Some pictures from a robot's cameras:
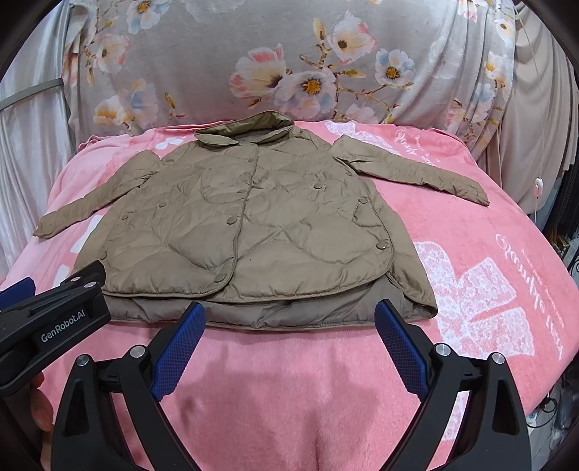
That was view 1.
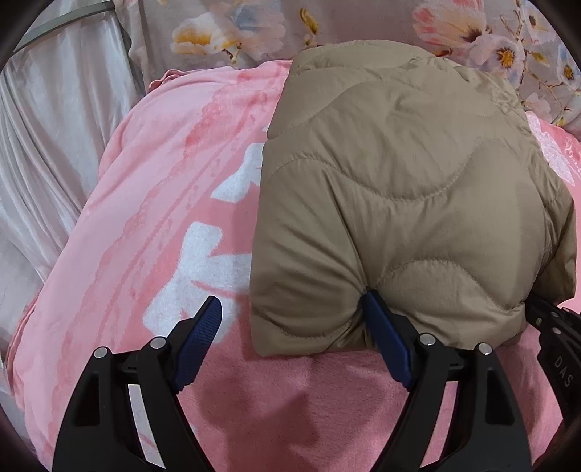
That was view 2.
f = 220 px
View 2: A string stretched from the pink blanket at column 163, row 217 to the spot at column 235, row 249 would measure 12.2 centimetres.
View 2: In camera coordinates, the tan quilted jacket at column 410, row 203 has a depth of 8.3 centimetres.
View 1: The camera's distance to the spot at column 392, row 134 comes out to 70.6 centimetres.
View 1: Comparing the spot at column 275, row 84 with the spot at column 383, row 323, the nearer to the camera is the spot at column 383, row 323.
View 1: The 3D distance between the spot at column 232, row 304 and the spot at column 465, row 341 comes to 26.3 centimetres.
